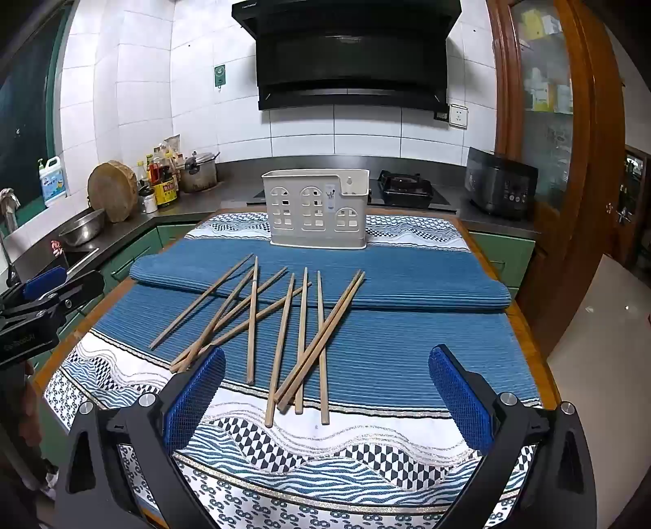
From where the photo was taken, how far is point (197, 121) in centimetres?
110.2

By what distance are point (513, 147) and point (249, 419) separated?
4.571 feet

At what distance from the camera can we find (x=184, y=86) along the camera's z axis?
38.28 inches

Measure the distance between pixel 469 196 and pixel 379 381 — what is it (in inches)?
41.20

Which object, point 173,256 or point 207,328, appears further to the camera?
point 173,256

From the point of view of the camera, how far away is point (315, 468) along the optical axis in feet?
0.54

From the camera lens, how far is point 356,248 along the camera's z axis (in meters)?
0.47

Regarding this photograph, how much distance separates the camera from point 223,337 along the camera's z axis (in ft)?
0.96

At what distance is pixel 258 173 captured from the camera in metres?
1.23

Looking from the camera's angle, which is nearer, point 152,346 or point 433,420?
point 433,420

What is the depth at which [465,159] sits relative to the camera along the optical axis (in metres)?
1.04

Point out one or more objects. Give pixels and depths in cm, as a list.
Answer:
- holder [315, 212]: 44.4 cm
- chopsticks [302, 325]: 30.5 cm

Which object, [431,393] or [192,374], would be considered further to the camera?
[431,393]

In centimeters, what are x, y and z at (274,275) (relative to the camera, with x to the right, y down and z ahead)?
(-8.0, -0.3, 39.2)

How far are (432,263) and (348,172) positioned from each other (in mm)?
232

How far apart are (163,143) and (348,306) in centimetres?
142.8

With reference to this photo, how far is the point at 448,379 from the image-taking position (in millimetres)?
86

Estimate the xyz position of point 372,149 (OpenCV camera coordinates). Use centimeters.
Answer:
(23.6, -62.8, 111.1)
